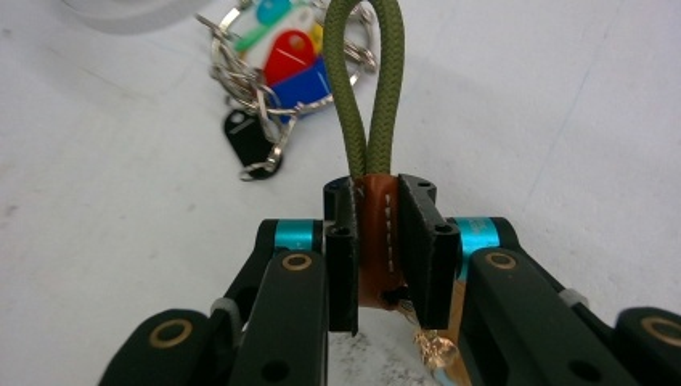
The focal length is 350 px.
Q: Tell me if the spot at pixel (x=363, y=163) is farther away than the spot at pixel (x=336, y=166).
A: No.
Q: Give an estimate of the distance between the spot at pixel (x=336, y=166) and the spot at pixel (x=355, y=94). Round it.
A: 4 centimeters.
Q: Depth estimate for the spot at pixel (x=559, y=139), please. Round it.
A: 16 centimeters.
